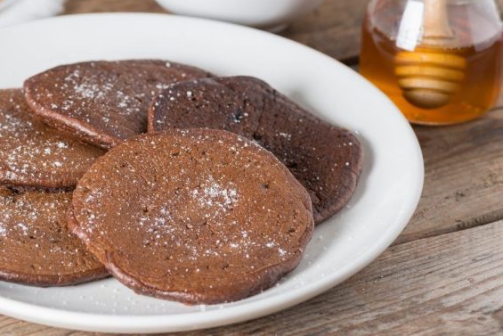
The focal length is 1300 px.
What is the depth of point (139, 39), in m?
0.73
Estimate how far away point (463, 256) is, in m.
0.59
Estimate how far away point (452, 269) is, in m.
0.58
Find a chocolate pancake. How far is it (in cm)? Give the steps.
Pixel: (192, 215)
Opposite edges: (73, 202), (312, 227)
Size in pixels = sqrt((312 - 73)**2 + (227 - 202)**2) = 240 px
Actual size ~ 10.2 cm
Distance = focal length * actual size / size in pixels = 1300 * 10.2 / 240 = 55.2 cm
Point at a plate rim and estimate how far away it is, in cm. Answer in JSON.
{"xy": [119, 320], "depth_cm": 51.2}
